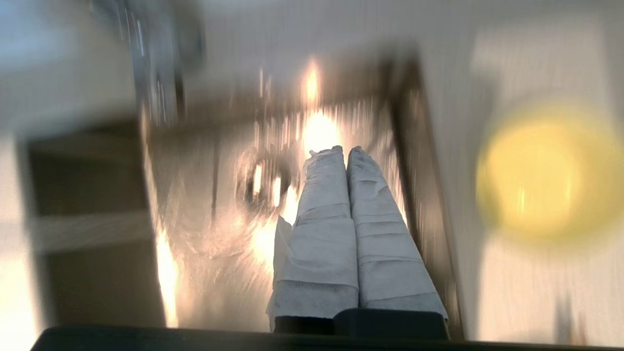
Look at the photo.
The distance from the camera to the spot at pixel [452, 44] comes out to 0.321 m.
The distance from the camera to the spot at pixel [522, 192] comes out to 0.313 m.
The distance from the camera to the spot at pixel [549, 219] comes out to 0.308 m.
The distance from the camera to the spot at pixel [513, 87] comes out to 0.309 m.
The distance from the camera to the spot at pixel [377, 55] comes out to 0.339 m.
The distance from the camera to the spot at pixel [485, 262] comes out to 0.318 m.
